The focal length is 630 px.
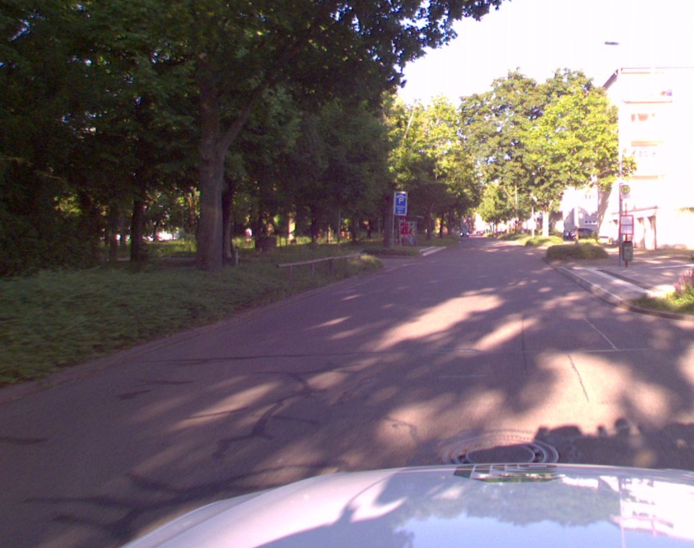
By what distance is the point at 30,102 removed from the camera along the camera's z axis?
16.5 m

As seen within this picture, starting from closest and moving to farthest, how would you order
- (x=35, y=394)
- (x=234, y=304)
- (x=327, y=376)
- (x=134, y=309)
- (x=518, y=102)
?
1. (x=327, y=376)
2. (x=35, y=394)
3. (x=134, y=309)
4. (x=234, y=304)
5. (x=518, y=102)

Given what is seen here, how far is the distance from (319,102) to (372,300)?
5.80 meters

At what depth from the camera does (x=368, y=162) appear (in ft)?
80.6

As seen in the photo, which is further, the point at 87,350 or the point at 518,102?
the point at 518,102

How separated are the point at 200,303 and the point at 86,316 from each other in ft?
8.59

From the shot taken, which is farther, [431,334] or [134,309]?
[134,309]

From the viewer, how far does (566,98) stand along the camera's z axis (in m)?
29.0

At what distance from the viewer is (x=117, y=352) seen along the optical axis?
9.18 m

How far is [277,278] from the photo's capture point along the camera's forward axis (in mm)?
15763

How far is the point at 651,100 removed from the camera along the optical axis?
48.5 metres

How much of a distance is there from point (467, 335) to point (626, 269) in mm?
12173

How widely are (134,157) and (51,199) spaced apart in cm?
235

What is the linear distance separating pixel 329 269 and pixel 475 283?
519 cm

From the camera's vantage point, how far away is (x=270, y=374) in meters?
7.30

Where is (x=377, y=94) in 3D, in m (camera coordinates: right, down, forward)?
(0.88, -4.52, 16.03)

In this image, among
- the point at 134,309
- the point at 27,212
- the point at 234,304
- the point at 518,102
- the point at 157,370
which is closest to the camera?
the point at 157,370

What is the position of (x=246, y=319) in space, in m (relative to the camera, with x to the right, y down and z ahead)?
(-1.66, 0.80, 12.39)

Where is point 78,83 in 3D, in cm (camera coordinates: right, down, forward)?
(-620, -463, 1692)

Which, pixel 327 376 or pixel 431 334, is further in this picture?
pixel 431 334

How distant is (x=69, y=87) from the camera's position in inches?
679

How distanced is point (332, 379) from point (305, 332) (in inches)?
132

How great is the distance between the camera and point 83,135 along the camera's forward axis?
722 inches
